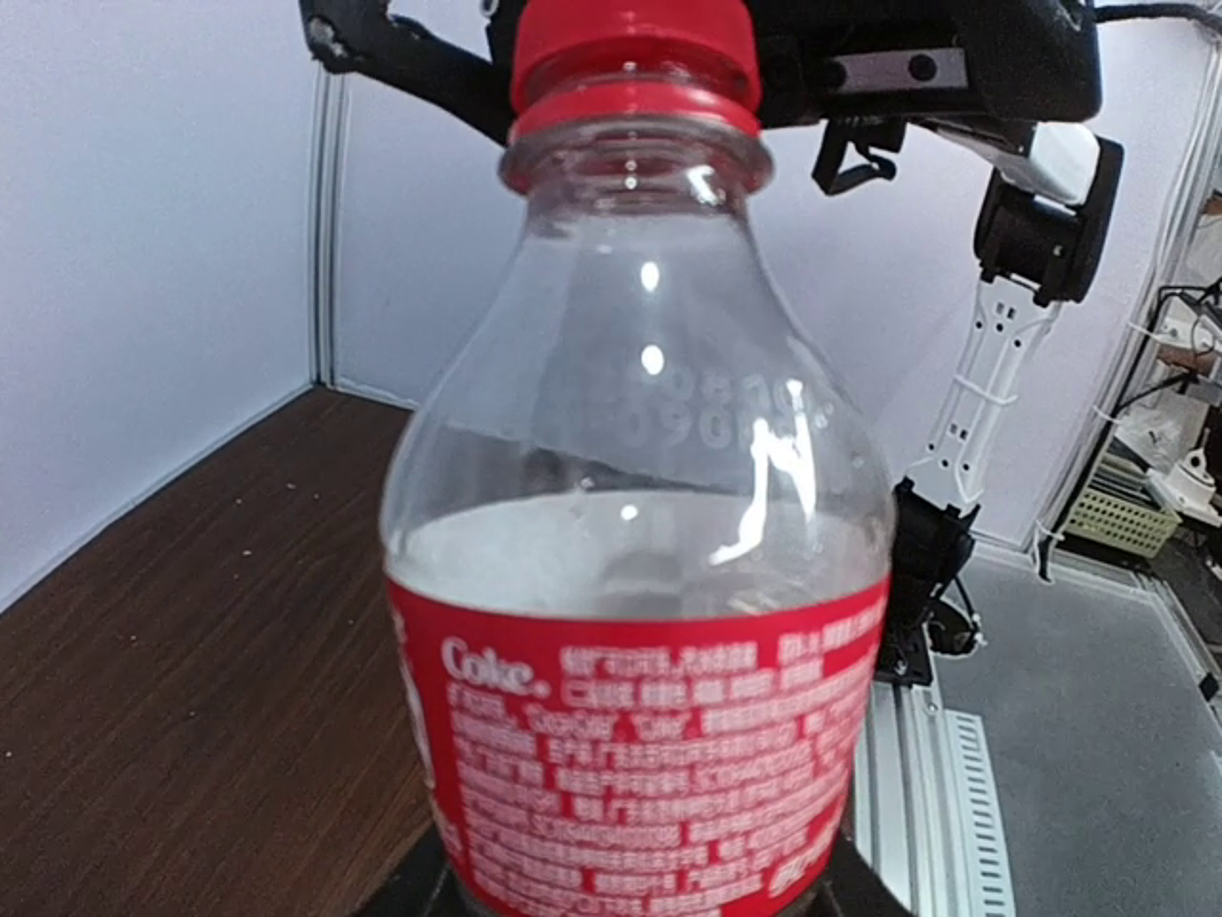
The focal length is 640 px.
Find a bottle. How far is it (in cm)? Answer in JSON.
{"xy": [638, 520], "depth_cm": 4.9}
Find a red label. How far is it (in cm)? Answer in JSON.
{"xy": [625, 768], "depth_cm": 4.7}
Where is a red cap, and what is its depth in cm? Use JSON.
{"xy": [690, 48], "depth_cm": 5.9}
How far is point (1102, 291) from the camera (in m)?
0.573
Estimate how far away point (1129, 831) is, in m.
0.374
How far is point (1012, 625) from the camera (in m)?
0.606
